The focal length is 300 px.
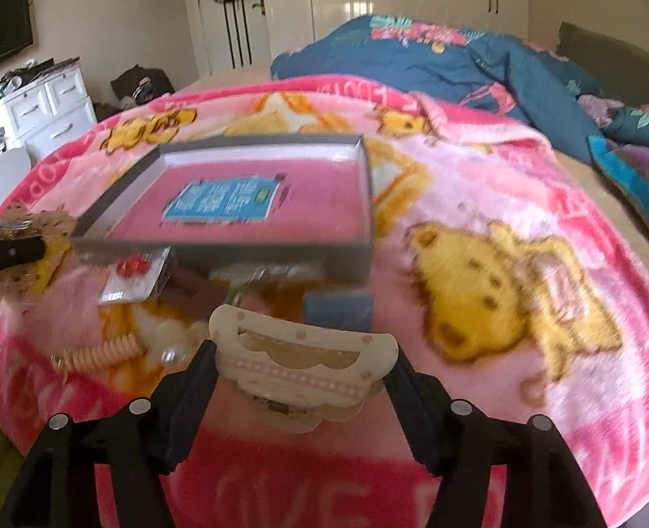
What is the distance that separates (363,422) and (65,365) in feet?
0.675

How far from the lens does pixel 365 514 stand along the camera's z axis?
0.114 m

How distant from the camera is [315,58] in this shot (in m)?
0.616

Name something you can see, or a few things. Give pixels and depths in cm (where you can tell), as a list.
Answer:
- open grey box (364, 180)
- coiled hair tie (99, 353)
- cream hair clip (303, 361): 10.7 cm

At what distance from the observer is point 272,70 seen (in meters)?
0.873

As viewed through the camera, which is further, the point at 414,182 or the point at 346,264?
the point at 414,182

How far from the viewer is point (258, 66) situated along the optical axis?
1.292 m

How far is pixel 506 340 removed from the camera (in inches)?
7.24

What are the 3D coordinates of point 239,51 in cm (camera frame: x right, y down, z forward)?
(-87.4, -232.8, 258.7)

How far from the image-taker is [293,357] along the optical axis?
0.352 ft

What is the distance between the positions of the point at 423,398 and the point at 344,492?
0.093 m

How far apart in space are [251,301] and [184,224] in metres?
0.161

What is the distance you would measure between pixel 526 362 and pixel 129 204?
0.449 metres

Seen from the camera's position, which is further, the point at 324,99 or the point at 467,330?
the point at 324,99

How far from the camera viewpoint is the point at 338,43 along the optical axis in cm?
58.3

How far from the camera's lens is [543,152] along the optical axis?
43.8 cm

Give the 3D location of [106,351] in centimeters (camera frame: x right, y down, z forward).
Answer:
(-15.2, 6.2, 16.5)

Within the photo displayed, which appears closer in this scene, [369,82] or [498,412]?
[498,412]
